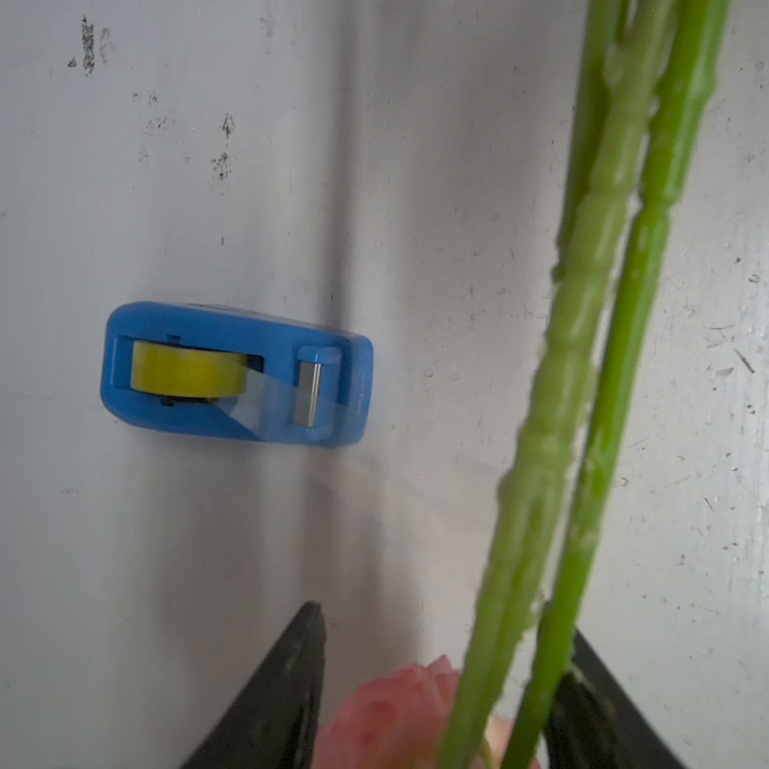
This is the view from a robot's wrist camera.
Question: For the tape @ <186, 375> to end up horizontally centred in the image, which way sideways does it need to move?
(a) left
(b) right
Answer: b

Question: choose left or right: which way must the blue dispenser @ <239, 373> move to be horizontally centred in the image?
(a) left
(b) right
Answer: b

